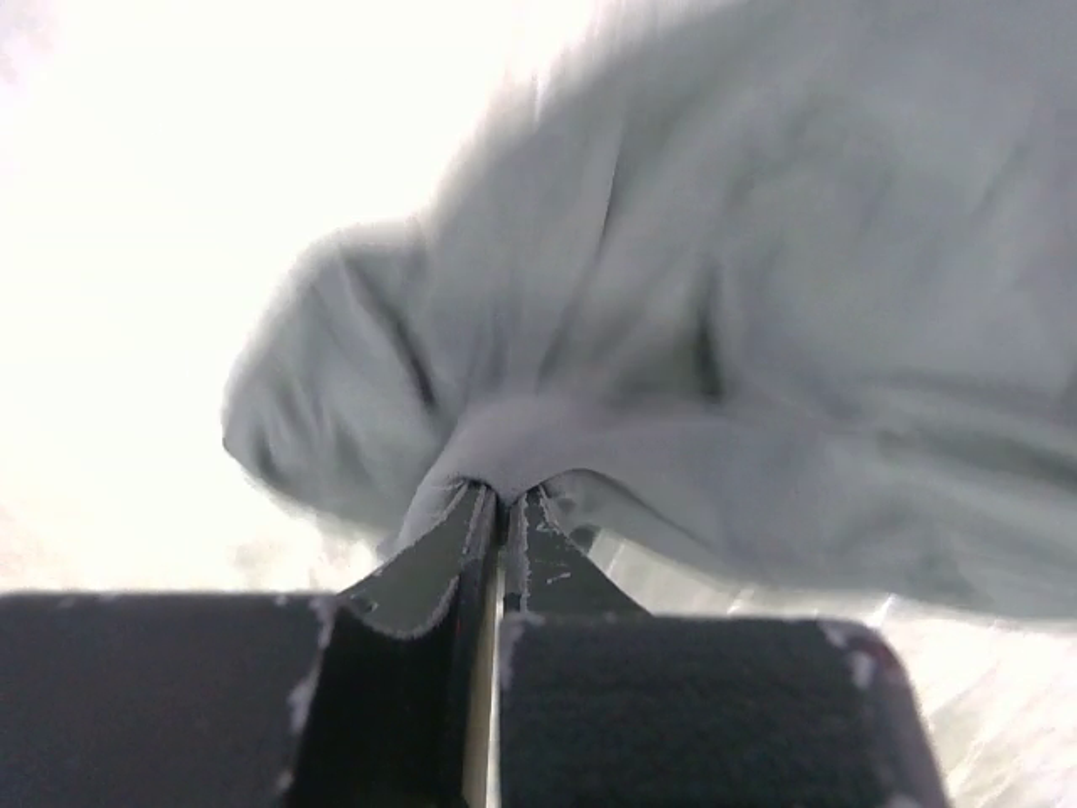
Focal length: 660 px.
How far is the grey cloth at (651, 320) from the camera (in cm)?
28.0
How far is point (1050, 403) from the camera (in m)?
0.323
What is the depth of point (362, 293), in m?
0.264
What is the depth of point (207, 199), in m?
0.248
